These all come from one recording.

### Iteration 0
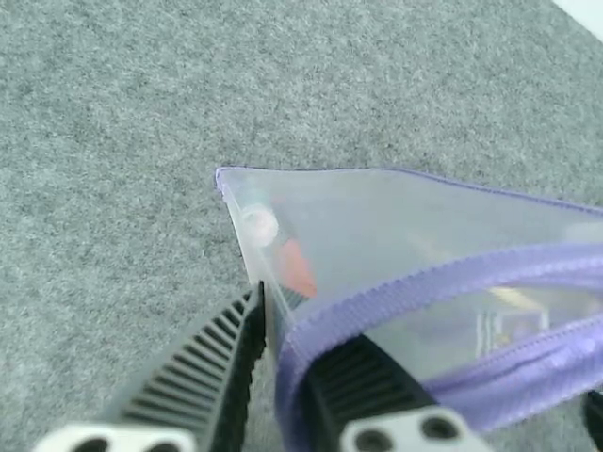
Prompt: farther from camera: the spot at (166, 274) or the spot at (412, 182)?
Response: the spot at (412, 182)


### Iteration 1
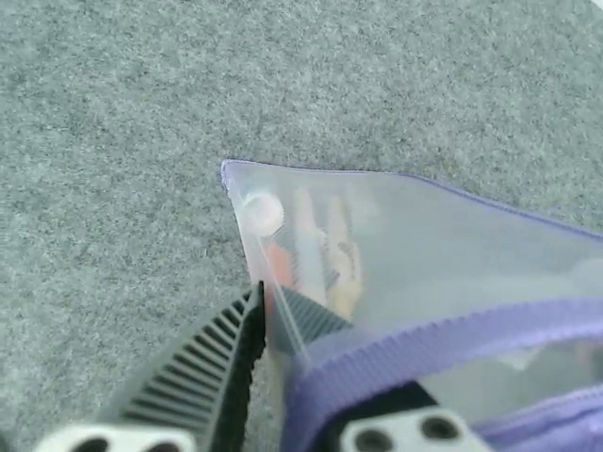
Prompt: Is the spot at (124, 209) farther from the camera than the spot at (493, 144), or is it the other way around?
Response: the spot at (493, 144)

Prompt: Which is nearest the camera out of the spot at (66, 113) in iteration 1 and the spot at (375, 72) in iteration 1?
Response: the spot at (66, 113) in iteration 1

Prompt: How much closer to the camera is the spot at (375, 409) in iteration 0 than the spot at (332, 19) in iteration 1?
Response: 21.7 cm

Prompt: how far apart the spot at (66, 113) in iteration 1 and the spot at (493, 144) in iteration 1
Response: about 29.0 cm

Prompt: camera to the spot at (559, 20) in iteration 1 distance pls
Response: about 35.5 cm

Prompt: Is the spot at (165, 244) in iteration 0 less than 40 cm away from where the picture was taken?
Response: yes

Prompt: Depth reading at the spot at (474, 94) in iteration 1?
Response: about 32.2 cm

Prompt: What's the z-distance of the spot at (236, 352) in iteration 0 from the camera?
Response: about 10.2 cm

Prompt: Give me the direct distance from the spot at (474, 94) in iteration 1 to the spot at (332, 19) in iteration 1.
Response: about 12.1 cm

